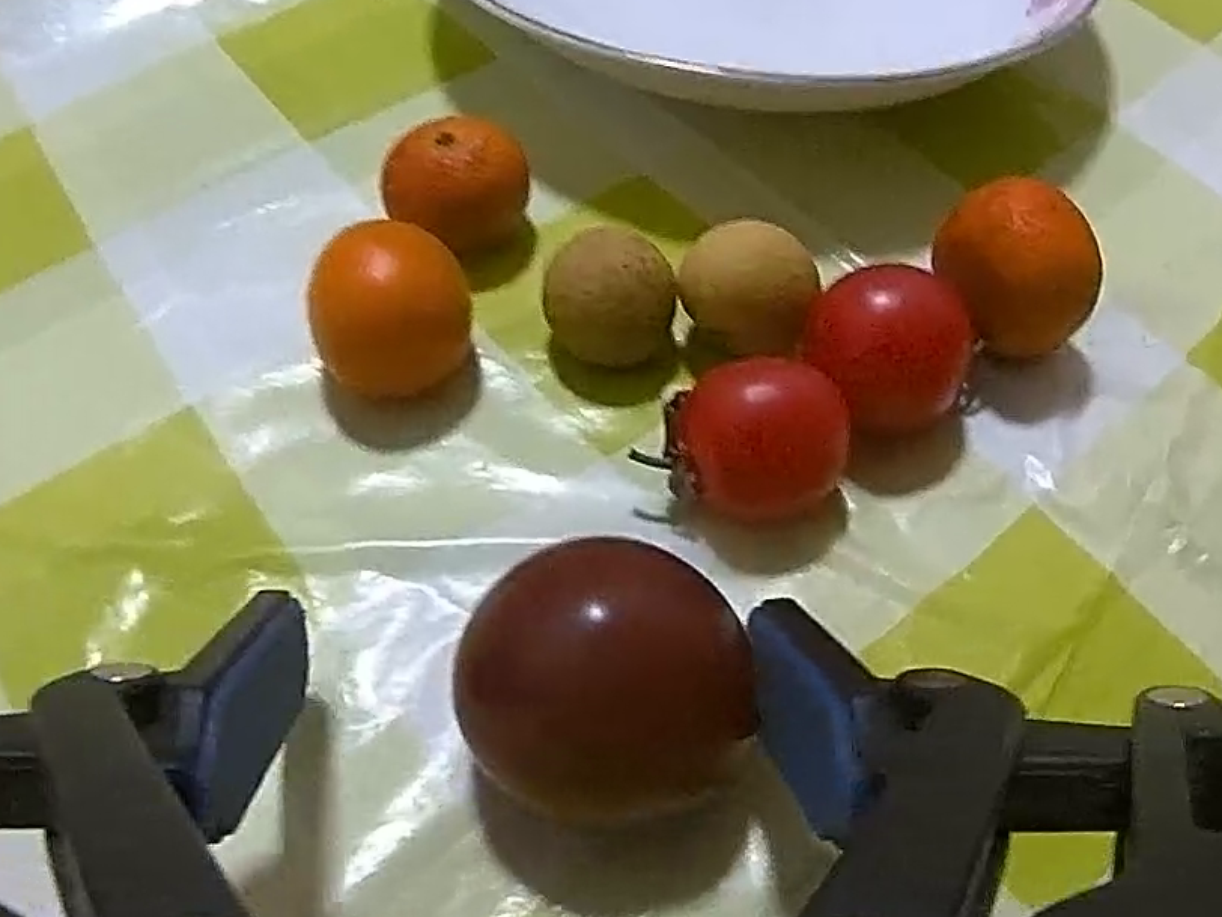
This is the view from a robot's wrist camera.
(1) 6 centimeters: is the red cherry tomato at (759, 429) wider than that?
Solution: No
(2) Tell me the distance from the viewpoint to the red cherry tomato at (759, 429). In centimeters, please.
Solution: Approx. 17.7 centimeters
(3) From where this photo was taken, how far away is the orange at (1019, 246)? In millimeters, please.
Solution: Approx. 191 millimeters
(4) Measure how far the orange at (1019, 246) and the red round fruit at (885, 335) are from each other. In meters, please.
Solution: Approx. 0.034 meters
